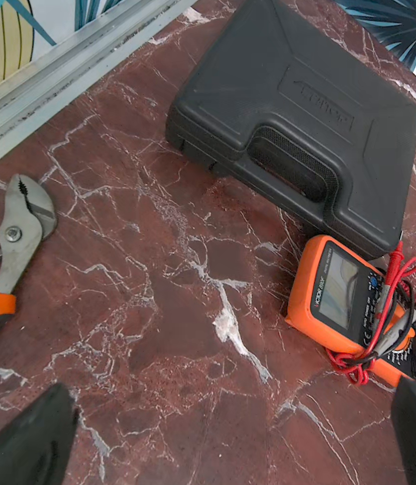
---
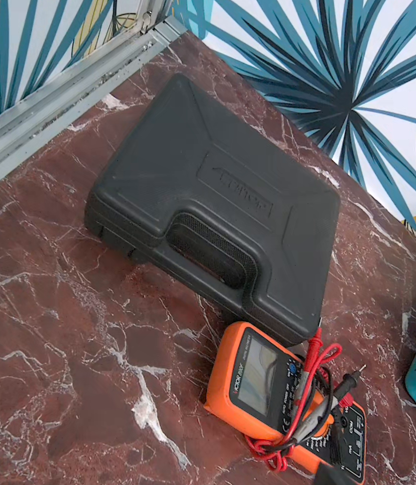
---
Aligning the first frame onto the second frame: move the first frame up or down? down
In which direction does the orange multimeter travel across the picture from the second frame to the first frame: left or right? right
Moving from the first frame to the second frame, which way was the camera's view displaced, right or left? right
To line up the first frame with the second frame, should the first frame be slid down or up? down
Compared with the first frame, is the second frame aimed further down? no
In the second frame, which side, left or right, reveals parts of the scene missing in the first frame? right
